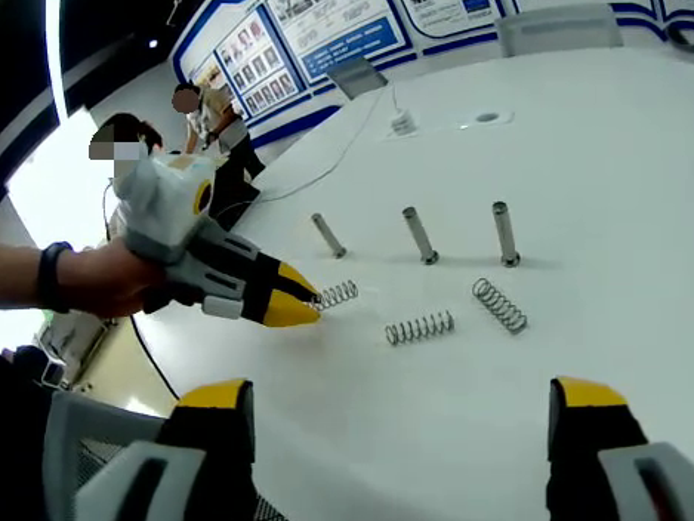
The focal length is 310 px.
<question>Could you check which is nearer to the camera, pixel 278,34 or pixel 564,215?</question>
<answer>Pixel 564,215, by the look of it.</answer>
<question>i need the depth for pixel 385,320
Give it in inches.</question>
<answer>About 10.2 in.</answer>
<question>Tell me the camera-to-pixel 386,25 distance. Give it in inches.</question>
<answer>Somewhere near 72.6 in.</answer>
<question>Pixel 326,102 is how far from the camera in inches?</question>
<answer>Somewhere near 107.1 in.</answer>
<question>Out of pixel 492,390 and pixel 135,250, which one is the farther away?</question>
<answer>The farther one is pixel 135,250.</answer>
